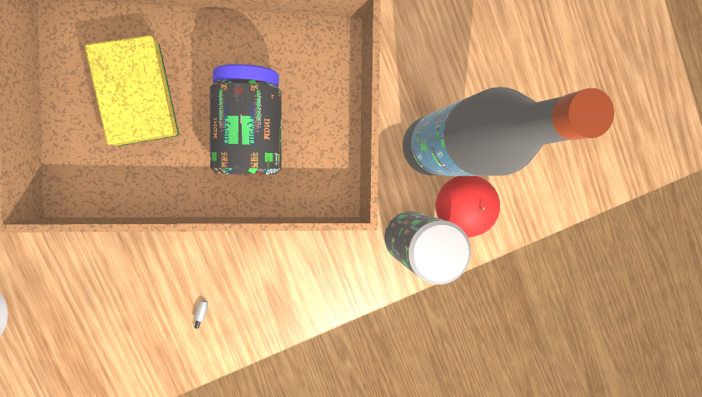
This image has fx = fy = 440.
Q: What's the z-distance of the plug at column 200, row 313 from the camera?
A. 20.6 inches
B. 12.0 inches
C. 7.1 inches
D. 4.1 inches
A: A
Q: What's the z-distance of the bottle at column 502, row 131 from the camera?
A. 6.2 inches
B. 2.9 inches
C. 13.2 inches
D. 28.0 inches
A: C
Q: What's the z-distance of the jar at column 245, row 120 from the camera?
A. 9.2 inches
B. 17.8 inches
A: B
